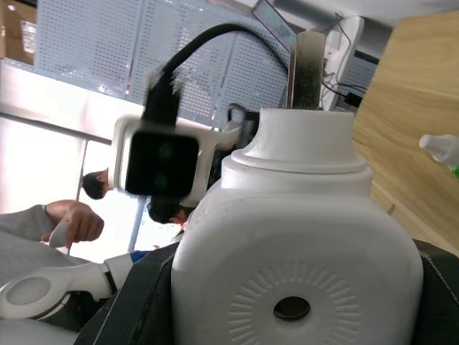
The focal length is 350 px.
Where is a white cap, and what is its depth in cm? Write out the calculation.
Position in the image: (449, 150)
Edge pixels: (441, 161), (447, 135)
Size in pixels = √((447 − 441)² + (161 − 135)²) = 27 px
Physical size ≈ 2.6 cm
Depth = focal length × physical size ÷ size in pixels = 350 × 2.6 ÷ 27 = 33.7 cm
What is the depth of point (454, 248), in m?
0.370
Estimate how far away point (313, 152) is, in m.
0.072
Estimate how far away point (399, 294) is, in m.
0.074
